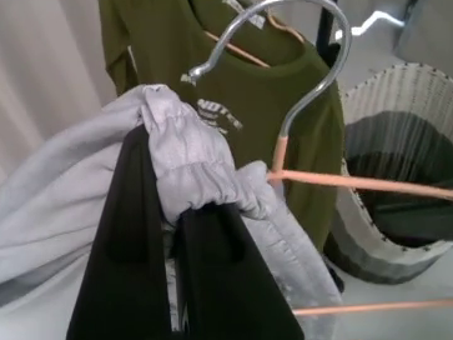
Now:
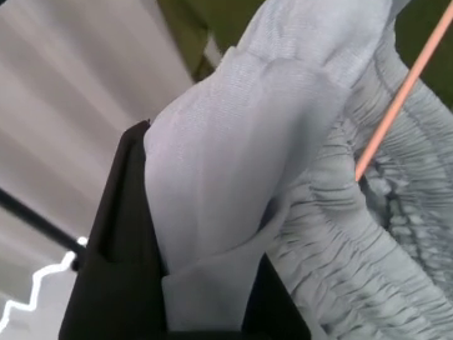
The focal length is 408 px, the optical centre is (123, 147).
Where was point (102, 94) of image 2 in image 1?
[6, 86]
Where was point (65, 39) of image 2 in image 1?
out of view
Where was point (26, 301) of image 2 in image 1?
out of view
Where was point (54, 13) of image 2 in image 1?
out of view
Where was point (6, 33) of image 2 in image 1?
out of view
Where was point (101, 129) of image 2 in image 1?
out of view
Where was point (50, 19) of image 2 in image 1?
out of view
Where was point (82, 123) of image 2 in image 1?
out of view
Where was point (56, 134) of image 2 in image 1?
out of view
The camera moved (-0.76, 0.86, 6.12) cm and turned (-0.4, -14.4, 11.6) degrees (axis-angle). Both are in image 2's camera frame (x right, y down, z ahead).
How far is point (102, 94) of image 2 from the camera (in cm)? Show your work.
In image 1: (6, 86)
Lens distortion: small
Corrected for the turn = (6, 86) rotated by (0.4, 14.4, -11.6) degrees = (101, 99)
Parallax in y = 99 - 94 = 5 px, too small to triangulate
Estimated depth ≈ 125.0 cm
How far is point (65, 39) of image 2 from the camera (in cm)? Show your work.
In image 1: out of view, so can't triangulate
Estimated depth ≈ 110.3 cm
